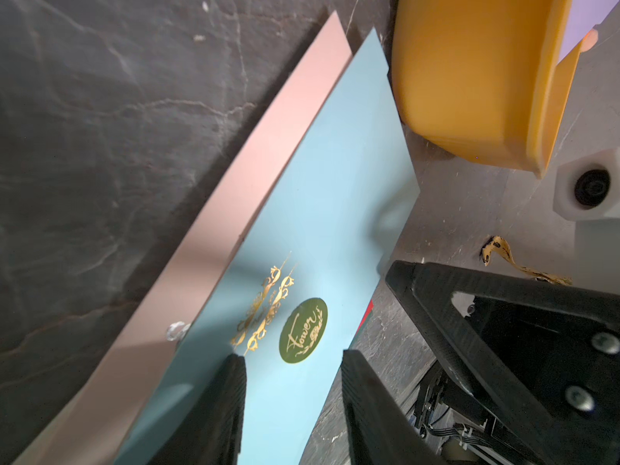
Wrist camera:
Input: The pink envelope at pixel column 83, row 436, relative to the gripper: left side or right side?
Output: Left.
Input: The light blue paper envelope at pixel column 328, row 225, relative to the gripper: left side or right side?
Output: Right.
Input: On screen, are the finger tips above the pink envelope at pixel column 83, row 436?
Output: Yes.
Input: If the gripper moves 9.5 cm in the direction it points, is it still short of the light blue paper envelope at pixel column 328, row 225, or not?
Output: No.
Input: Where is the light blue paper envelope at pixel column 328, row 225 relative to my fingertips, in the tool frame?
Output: Right by 1.7 cm, up by 3.3 cm, forward by 4.4 cm.
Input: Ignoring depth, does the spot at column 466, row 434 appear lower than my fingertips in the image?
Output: Yes.
